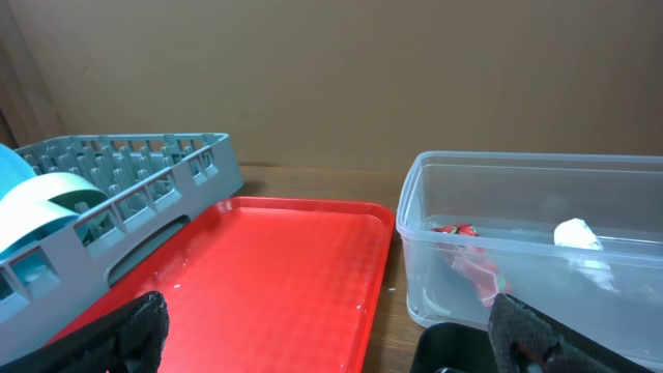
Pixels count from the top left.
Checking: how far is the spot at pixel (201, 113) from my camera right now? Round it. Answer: about 72 cm
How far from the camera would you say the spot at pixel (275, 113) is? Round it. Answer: about 66 cm
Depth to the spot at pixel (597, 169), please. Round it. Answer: about 35 cm
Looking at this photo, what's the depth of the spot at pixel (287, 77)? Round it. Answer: about 62 cm
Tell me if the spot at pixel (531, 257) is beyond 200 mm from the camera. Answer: yes
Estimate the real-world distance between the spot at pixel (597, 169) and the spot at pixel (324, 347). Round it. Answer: about 33 cm
